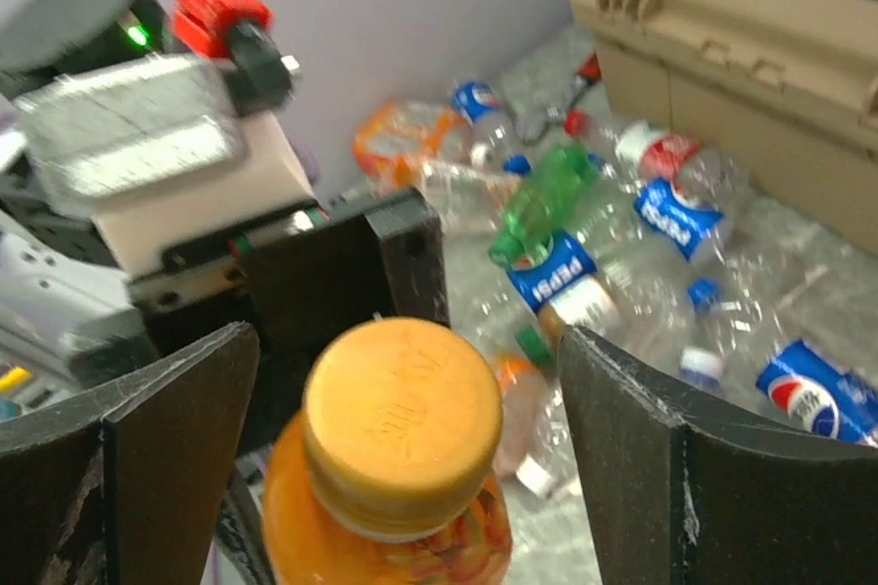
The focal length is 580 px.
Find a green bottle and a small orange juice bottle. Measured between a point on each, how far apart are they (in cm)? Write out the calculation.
Green bottle: at (565, 173), depth ≈ 58.1 cm
Small orange juice bottle: at (385, 515), depth ≈ 10.6 cm
Difference across the image ≈ 20.1 cm
Depth difference = 58.1 - 10.6 = 47.5 cm
Straight-line distance = sqrt(difference across the image^2 + depth difference^2) = sqrt(20.1^2 + 47.5^2) = 51.6 cm
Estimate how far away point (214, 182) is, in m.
0.155
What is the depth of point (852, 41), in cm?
38.4
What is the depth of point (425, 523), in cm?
10.8
